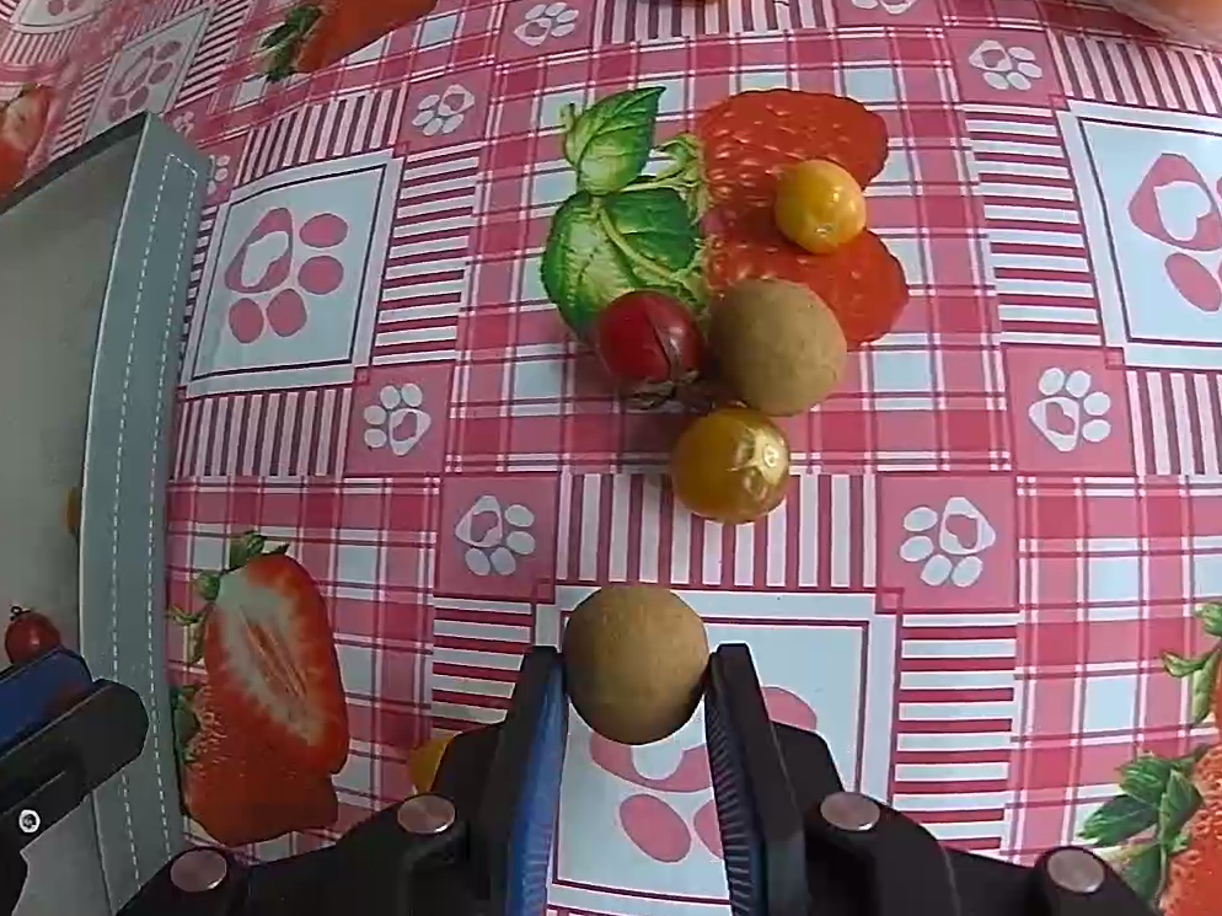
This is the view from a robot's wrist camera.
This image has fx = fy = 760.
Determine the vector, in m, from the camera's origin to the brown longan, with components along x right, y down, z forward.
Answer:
0.001, 0.027, 0.111
